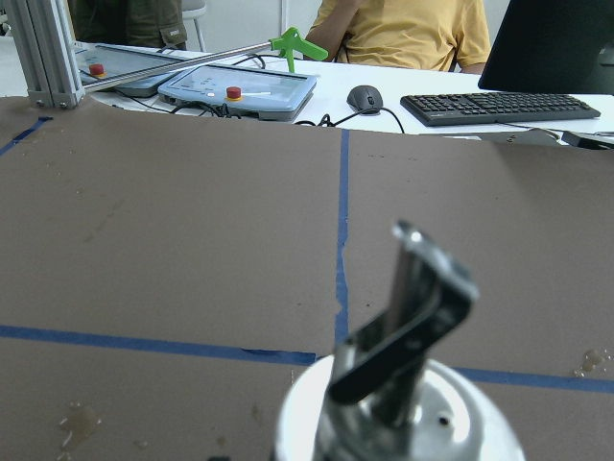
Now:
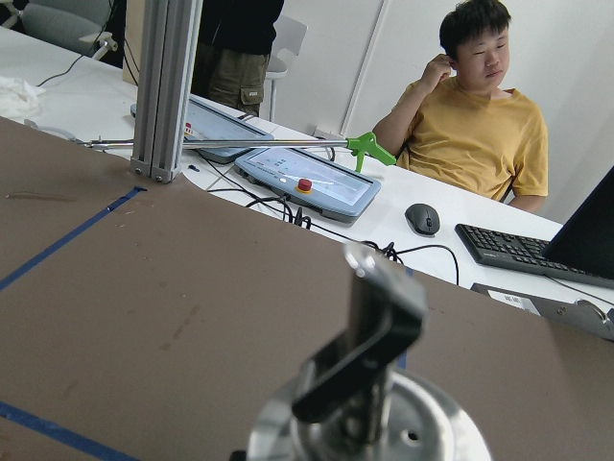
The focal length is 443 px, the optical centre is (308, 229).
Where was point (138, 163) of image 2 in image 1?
[36, 94]
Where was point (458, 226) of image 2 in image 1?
[402, 99]
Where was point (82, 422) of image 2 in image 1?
[7, 313]
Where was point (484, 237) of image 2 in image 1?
[430, 102]
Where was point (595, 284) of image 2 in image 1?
[550, 119]
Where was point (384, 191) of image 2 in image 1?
[322, 86]
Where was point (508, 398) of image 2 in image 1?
[457, 209]
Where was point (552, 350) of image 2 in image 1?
[499, 164]
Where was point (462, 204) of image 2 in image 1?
[404, 79]
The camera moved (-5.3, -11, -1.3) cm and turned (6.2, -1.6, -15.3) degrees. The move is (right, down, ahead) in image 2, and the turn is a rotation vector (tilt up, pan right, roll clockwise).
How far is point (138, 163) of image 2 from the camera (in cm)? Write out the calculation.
Same point in image 1: (36, 94)
Lens distortion: small
Corrected for the turn = (36, 94) rotated by (-6.2, 1.6, 15.3) degrees = (98, 85)
Shift in y = 85 - 163 = -78 px
Pixels from centre = 85 - 229 = -144 px
Depth = (focal length * move down - pixels from centre * move ahead) / shift = (443 * (-11) - (-144) * (-1.3)) / (-78) = (-4873 - 187.2) / (-78) = -5060.2 / (-78) = 64.9 cm
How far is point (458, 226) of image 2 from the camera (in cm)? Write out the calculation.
Same point in image 1: (402, 99)
Lens distortion: small
Corrected for the turn = (402, 99) rotated by (-6.2, 1.6, 15.3) degrees = (437, 179)
Shift in y = 179 - 226 = -47 px
Pixels from centre = 179 - 229 = -50 px
Depth = (focal length * move down - pixels from centre * move ahead) / shift = (443 * (-11) - (-50) * (-1.3)) / (-47) = (-4873 - 65) / (-47) = -4938 / (-47) = 105.1 cm
